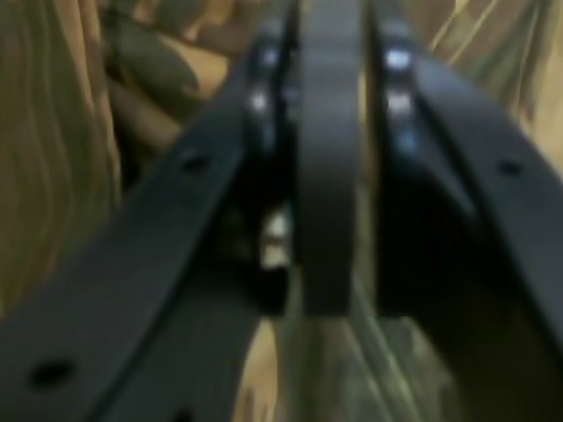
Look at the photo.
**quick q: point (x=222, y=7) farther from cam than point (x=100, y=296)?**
Yes.

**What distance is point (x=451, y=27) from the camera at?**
19.0 centimetres.

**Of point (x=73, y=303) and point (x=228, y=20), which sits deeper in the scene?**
Point (x=228, y=20).

